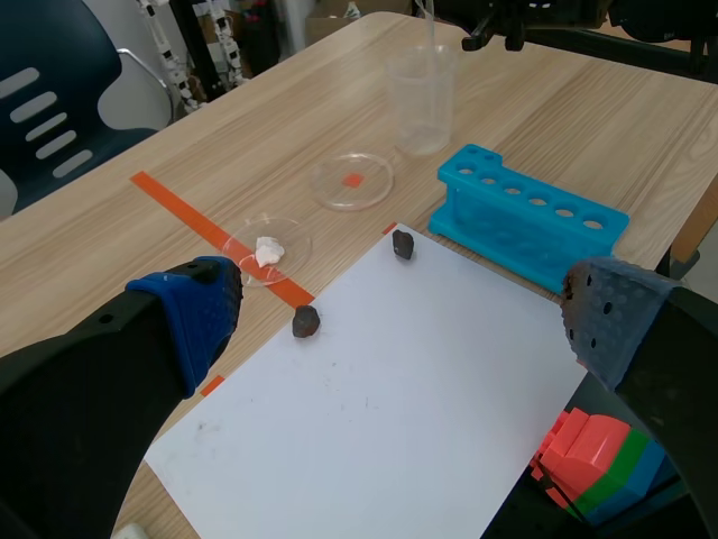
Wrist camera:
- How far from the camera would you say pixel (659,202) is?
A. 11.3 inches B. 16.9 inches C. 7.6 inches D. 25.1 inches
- B
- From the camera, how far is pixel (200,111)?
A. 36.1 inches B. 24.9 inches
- B
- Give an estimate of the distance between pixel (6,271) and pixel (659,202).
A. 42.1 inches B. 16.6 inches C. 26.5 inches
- C
